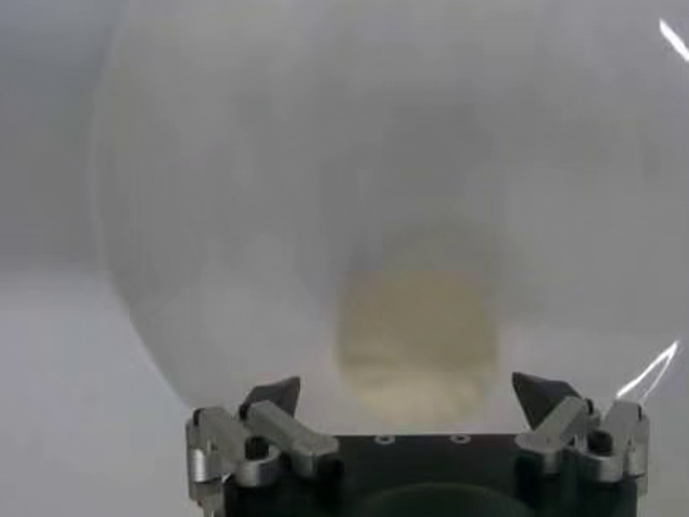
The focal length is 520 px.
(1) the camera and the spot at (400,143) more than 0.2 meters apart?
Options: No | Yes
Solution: Yes
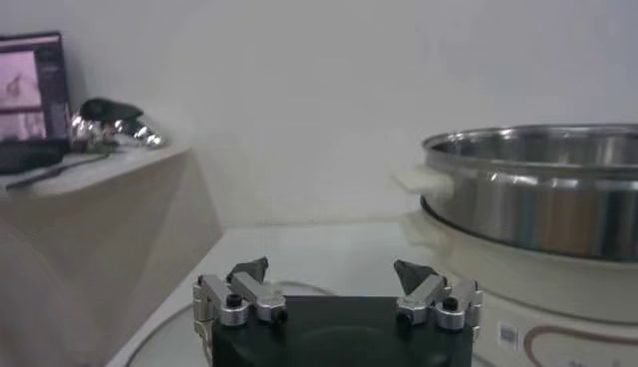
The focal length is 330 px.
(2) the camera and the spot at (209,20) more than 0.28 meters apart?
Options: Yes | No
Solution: Yes
